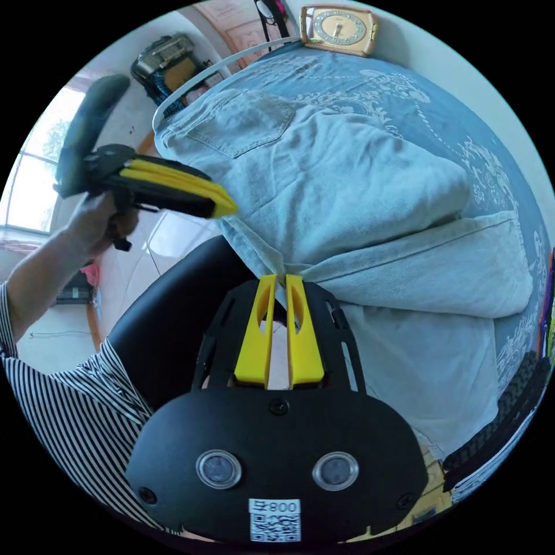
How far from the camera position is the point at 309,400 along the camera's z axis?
0.046m

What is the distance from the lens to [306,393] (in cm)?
4.8

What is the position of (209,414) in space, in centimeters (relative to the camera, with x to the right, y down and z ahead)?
(-2.3, 4.4, 4.0)

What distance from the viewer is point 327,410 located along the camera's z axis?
0.043 m

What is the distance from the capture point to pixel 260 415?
42 mm

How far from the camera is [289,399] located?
0.152ft

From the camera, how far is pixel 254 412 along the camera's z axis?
1.67 inches

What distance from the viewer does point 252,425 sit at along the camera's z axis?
39mm

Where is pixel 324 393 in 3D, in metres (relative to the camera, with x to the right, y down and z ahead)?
(0.015, 0.039, 0.048)

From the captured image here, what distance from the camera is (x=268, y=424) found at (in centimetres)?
3.9

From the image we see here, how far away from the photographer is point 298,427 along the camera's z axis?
39 mm
